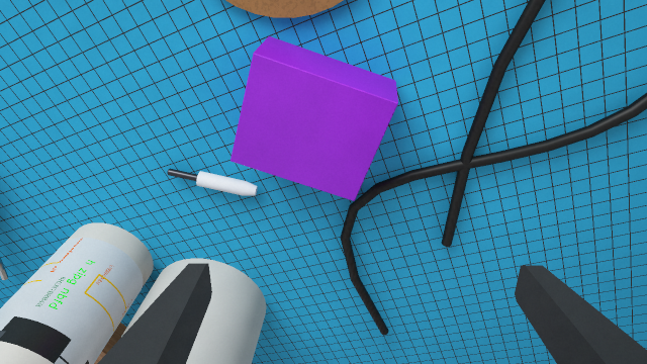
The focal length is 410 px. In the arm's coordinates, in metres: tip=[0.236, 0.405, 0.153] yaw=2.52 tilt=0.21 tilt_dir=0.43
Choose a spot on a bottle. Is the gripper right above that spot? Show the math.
Bottle: pixel (75, 298)
Where the gripper would land: (369, 127)
Error right in the image ≈ -0.152 m
Error up in the image ≈ -0.097 m
Image right, in the arm's axes = (cos(yaw), sin(yaw)) = (cos(2.52), sin(2.52)) = (-0.813, 0.582)
Image up, in the arm's axes = (-sin(yaw), cos(yaw)) = (-0.582, -0.813)
Move = error right * image right + error up * image up = -0.152 * (-0.813, 0.582) + (-0.097) * (-0.582, -0.813) = (0.180, -0.010) m
Target = tip + move = (0.236, 0.405) + (0.180, -0.010) = (0.416, 0.395) m
Distance to move = sqrt(0.180^2 + (-0.010)^2) = 0.180 m
Lined up (within 0.02 m)? 0.180 >= 0.02, so no
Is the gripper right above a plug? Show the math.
Plug: pixel (218, 182)
Where the gripper would land: (369, 127)
Error right in the image ≈ -0.082 m
Error up in the image ≈ -0.048 m
Image right, in the arm's axes = (cos(yaw), sin(yaw)) = (cos(2.52), sin(2.52)) = (-0.813, 0.582)
Image up, in the arm's axes = (-sin(yaw), cos(yaw)) = (-0.582, -0.813)
Move = error right * image right + error up * image up = -0.082 * (-0.813, 0.582) + (-0.048) * (-0.582, -0.813) = (0.095, -0.009) m
Target = tip + move = (0.236, 0.405) + (0.095, -0.009) = (0.331, 0.396) m
Distance to move = sqrt(0.095^2 + (-0.009)^2) = 0.095 m
Lined up (within 0.02 m)? 0.095 >= 0.02, so no
